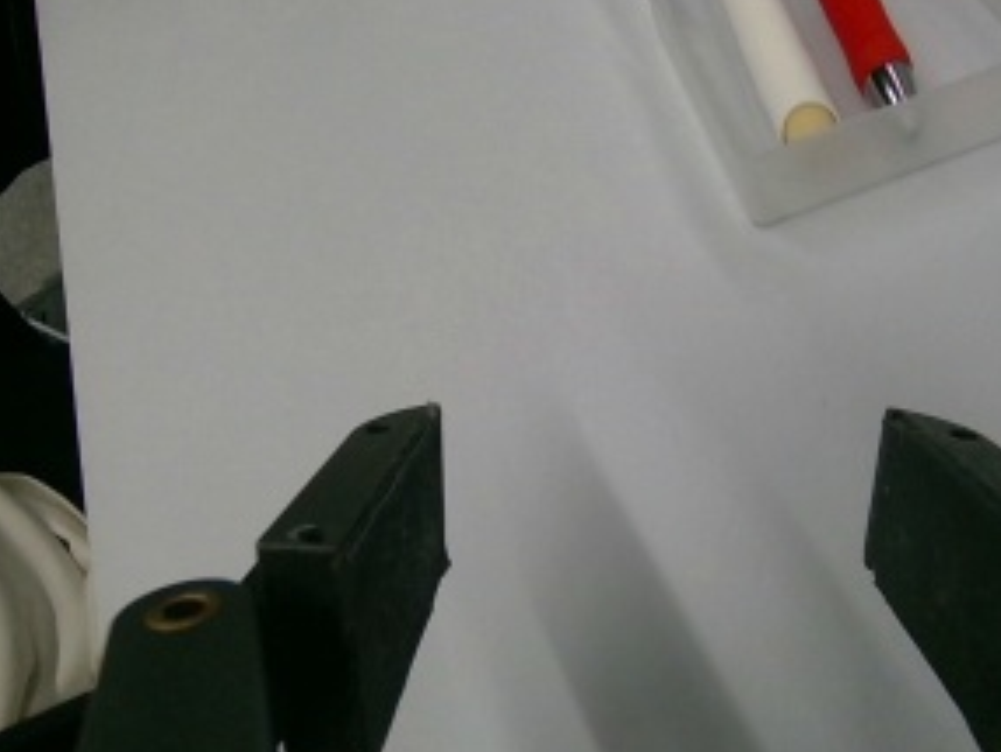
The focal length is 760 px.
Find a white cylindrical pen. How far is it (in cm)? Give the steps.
Pixel: (782, 71)
Edge pixels: (749, 67), (799, 43)
Apparent size = sqrt((799 - 749)^2 + (67 - 43)^2) = 55 px
Actual size: about 1.2 cm
Depth = focal length * actual size / apparent size = 760 * 1.2 / 55 = 16.6 cm
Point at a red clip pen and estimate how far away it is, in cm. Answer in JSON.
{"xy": [869, 40], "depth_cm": 15.9}
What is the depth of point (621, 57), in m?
0.197
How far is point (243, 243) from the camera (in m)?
0.207
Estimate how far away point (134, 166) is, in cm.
24.3
